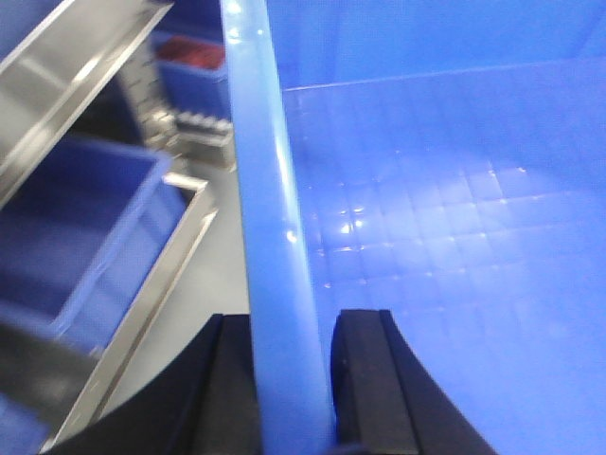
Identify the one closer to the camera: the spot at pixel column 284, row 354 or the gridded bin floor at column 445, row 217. spot at pixel column 284, row 354
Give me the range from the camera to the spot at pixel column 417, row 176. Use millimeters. 309
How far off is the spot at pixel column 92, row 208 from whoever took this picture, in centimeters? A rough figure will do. 105
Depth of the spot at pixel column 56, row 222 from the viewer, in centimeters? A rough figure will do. 103
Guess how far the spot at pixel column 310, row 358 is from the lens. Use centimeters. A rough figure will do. 9
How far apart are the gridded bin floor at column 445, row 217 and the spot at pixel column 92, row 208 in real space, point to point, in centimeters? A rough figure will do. 93
